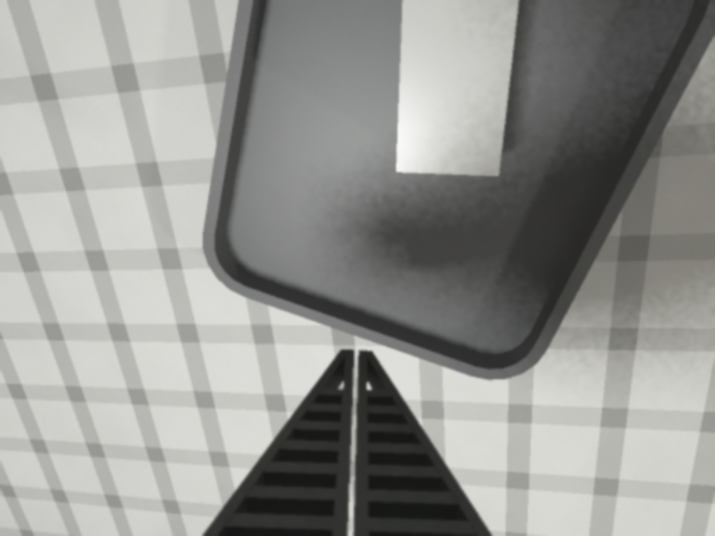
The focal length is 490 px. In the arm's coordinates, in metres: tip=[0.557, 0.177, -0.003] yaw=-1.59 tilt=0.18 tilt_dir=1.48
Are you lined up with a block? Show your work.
Block: pixel (454, 85)
Going straight down, the gripper lands at: (383, 283)
Error right in the image ≈ 0.018 m
Error up in the image ≈ 0.064 m
Image right, in the arm's axes = (cos(yaw), sin(yaw)) = (cos(-1.59), sin(-1.59)) = (-0.019, -1.000)
Image up, in the arm's axes = (-sin(yaw), cos(yaw)) = (1.000, -0.019)
Move = error right × image right + error up × image up = 0.018 × (-0.019, -1.000) + 0.064 × (1.000, -0.019) = (0.064, -0.019) m
New position = tip + move = (0.557, 0.177) + (0.064, -0.019) = (0.621, 0.158) m
Distance to move = √(0.064² + (-0.019)²) = 0.067 m
Lined up (within 0.02 m)? 0.067 ≥ 0.02, so no
